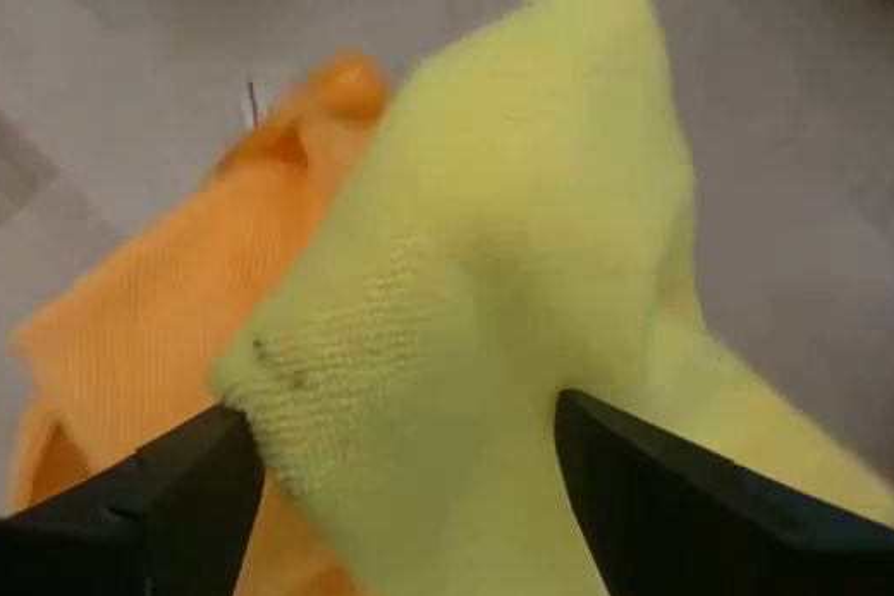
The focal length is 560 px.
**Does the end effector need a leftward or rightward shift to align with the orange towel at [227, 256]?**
left

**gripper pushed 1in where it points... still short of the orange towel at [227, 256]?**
Yep

